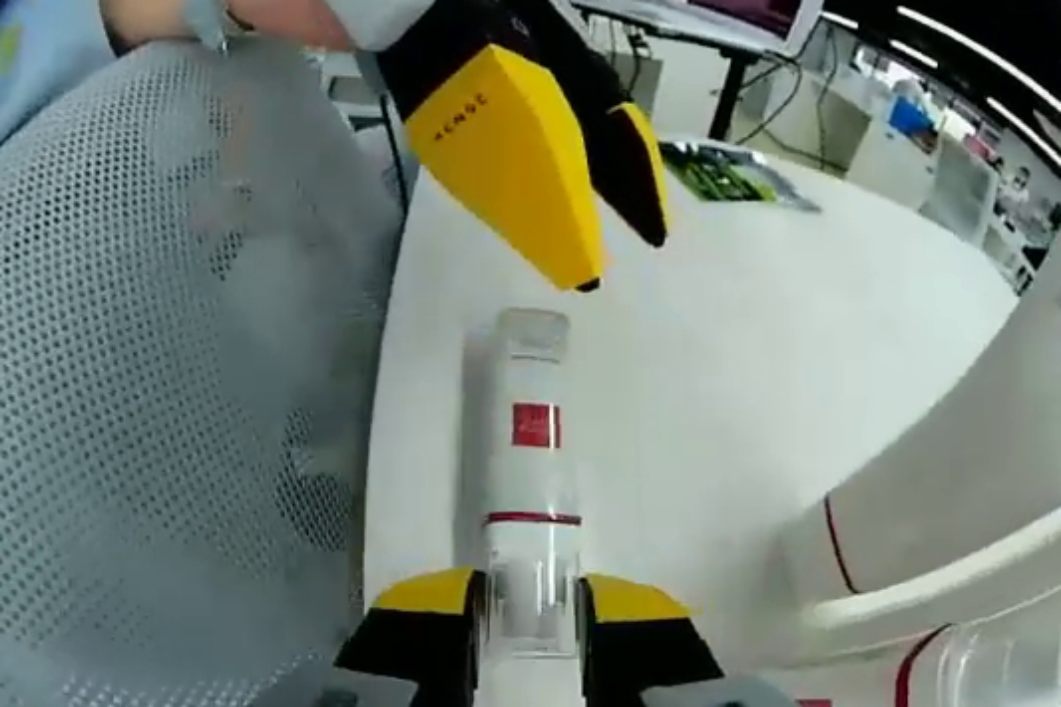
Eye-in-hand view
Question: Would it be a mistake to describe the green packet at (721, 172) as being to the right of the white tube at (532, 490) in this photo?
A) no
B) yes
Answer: A) no

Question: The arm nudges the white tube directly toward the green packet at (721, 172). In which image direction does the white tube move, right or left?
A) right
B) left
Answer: A) right

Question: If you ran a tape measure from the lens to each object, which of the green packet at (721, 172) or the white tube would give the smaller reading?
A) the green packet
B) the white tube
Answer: B) the white tube

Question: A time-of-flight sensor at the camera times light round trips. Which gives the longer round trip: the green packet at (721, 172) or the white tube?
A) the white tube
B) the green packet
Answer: B) the green packet

